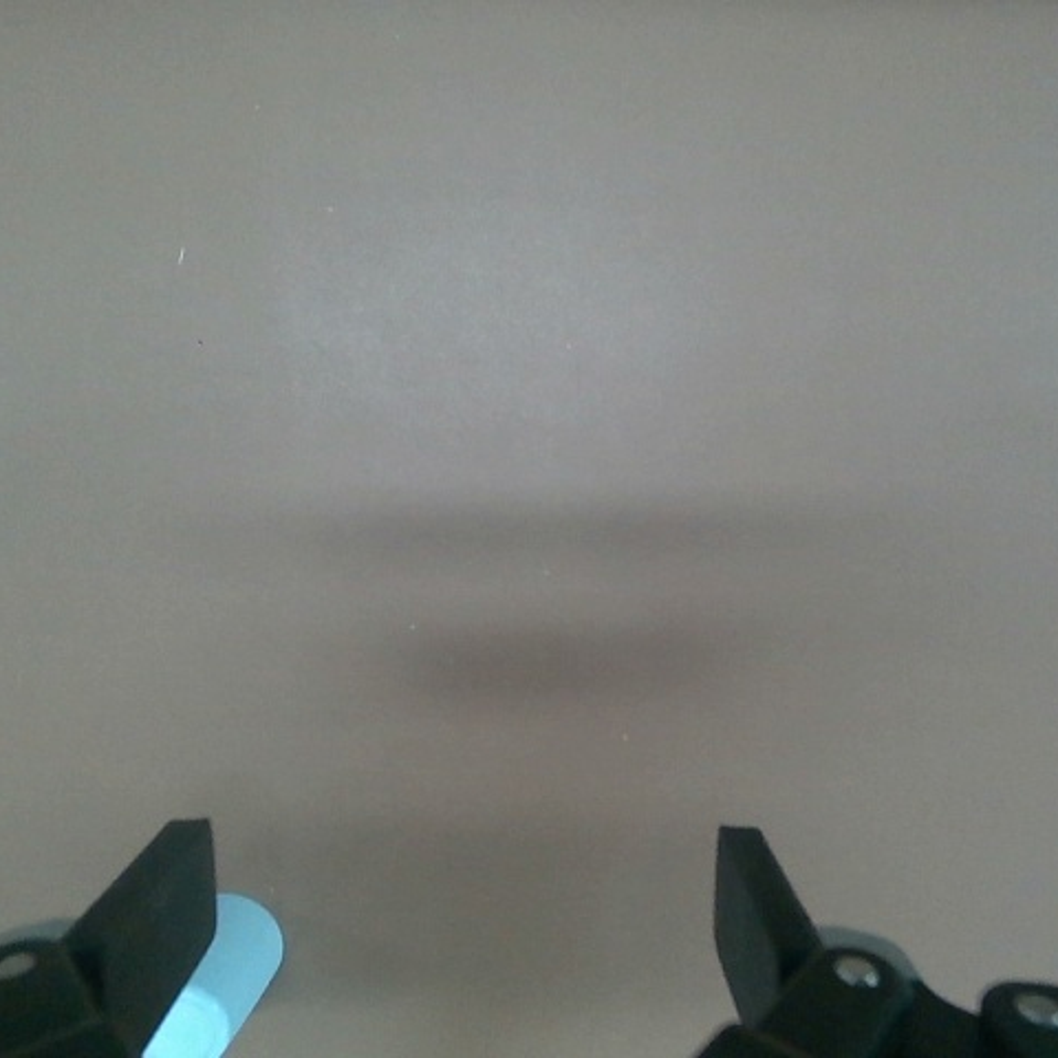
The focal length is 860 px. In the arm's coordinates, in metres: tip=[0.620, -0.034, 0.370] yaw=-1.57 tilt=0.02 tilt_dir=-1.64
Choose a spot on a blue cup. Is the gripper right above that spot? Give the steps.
Blue cup: at (228, 979)
Spot straight below the gripper: (496, 558)
Error right in the image ≈ -0.162 m
Error up in the image ≈ -0.238 m
Image right, in the arm's axes = (cos(yaw), sin(yaw)) = (cos(-1.57), sin(-1.57)) = (0.001, -1.000)
Image up, in the arm's axes = (-sin(yaw), cos(yaw)) = (1.000, 0.001)
Move = error right × image right + error up × image up = -0.162 × (0.001, -1.000) + (-0.238) × (1.000, 0.001) = (-0.238, 0.162) m
New position = tip + move = (0.620, -0.034) + (-0.238, 0.162) = (0.382, 0.128) m
Distance to move = √((-0.238)² + 0.162²) = 0.288 m
Lined up (within 0.02 m)? 0.288 ≥ 0.02, so no
